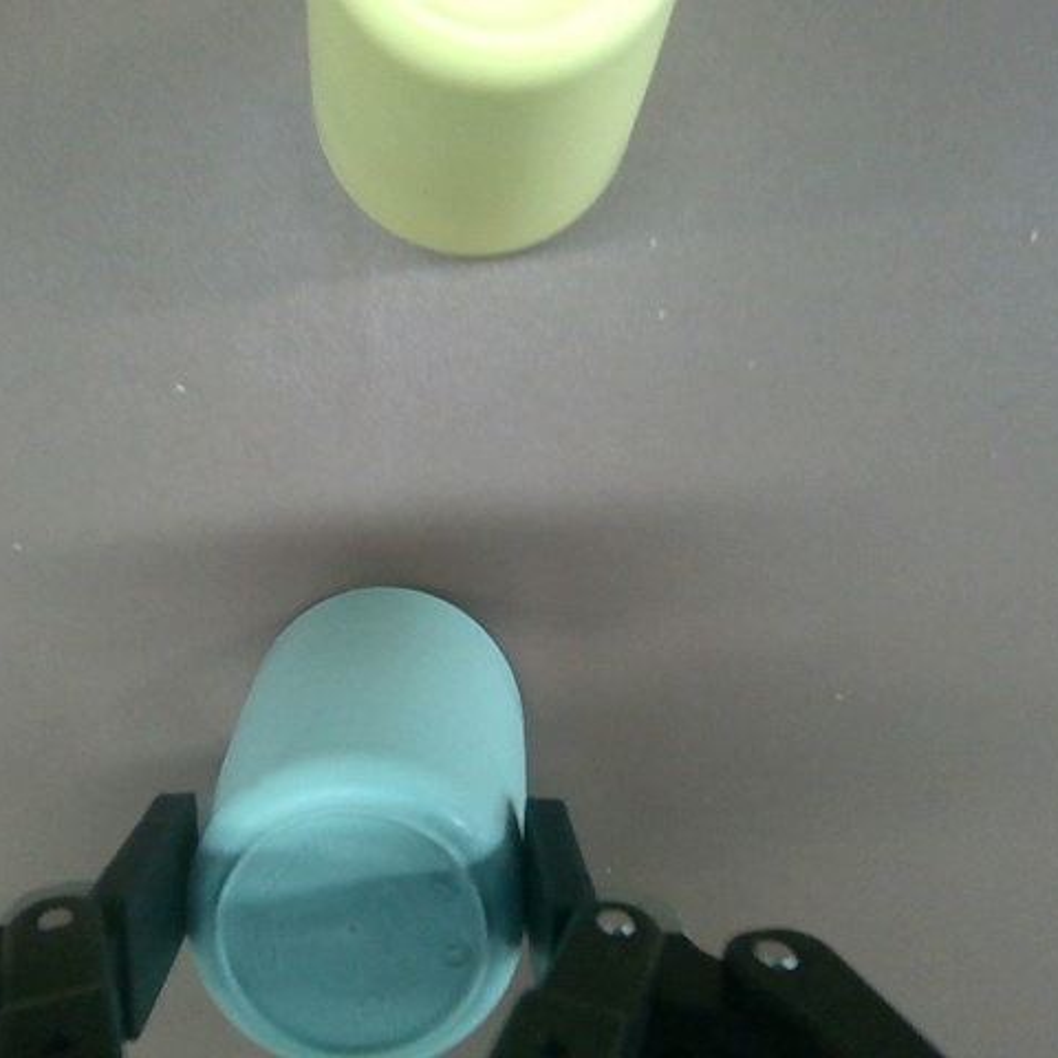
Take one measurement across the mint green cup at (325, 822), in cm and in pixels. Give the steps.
Real span ≈ 4.9 cm
Edges: (212, 819), (521, 828)
Span in the image = √((521 − 212)² + (828 − 819)²) = 309 px
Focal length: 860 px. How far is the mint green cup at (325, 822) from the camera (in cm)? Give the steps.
Depth = focal length × real span / span in the image = 860 × 4.9 / 309 = 13.6 cm
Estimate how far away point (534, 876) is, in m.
0.133
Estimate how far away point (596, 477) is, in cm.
20.9
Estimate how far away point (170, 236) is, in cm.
20.3
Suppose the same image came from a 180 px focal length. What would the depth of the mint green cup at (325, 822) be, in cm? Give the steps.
Depth = focal length × real span / span in the image = 180 × 4.9 / 309 = 2.9 cm
